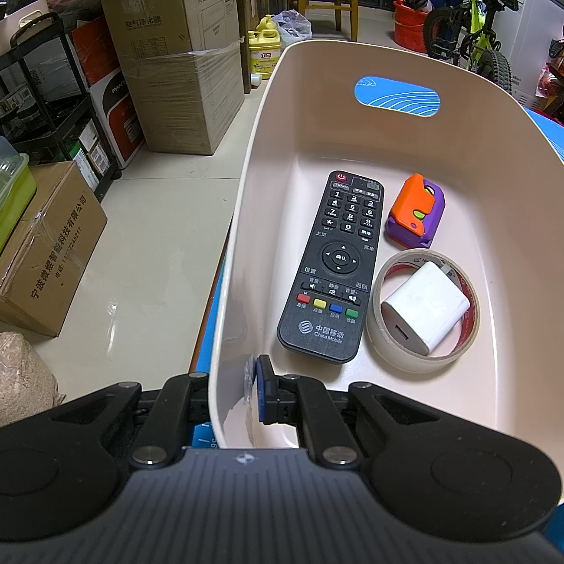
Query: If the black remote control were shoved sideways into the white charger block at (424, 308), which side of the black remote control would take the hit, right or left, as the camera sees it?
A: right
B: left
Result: A
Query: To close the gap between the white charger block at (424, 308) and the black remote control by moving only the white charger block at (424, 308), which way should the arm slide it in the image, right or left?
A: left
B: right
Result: A
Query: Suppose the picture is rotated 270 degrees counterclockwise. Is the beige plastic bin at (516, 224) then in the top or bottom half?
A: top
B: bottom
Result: B
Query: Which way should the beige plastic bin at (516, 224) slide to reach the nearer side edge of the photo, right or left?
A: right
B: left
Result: A
